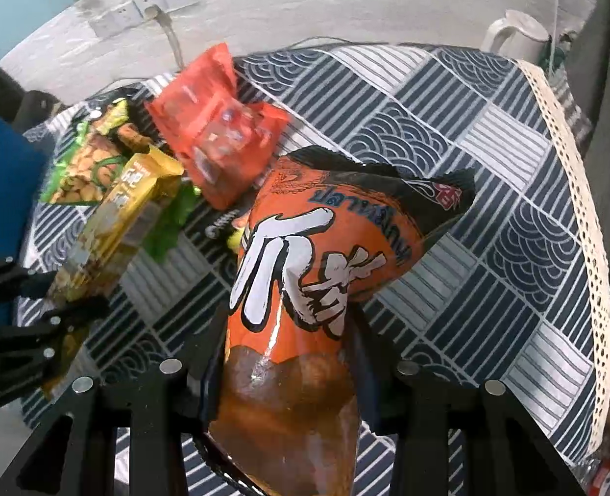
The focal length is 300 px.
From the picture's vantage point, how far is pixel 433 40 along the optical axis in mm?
650

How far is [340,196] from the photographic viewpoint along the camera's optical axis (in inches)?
3.93

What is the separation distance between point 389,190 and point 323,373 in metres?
0.068

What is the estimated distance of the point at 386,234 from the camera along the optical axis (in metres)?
0.101

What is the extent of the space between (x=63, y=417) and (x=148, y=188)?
14.4cm

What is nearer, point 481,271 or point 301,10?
point 481,271

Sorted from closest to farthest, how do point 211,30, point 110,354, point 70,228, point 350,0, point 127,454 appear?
1. point 127,454
2. point 110,354
3. point 70,228
4. point 350,0
5. point 211,30

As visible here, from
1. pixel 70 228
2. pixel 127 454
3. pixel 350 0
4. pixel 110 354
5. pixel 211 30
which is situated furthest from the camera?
pixel 211 30

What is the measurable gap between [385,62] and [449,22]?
2.045 feet

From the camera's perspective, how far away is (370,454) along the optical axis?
16.5 cm

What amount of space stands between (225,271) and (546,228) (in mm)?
268

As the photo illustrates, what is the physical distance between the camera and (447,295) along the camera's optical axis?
0.203 meters

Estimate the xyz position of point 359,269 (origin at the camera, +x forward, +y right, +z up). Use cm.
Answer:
(9.7, 1.8, -0.7)

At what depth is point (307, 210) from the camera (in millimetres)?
96

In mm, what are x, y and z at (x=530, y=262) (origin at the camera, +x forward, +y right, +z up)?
(190, 178, -14)

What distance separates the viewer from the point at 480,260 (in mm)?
204

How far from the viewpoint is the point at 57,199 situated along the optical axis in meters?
0.186

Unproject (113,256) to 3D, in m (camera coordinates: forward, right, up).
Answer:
(0.169, -0.124, -0.007)

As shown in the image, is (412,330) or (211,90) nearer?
(412,330)

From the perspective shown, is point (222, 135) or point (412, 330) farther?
point (222, 135)

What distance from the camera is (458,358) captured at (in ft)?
0.615

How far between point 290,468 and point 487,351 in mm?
177

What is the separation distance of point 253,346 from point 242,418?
0.073 feet
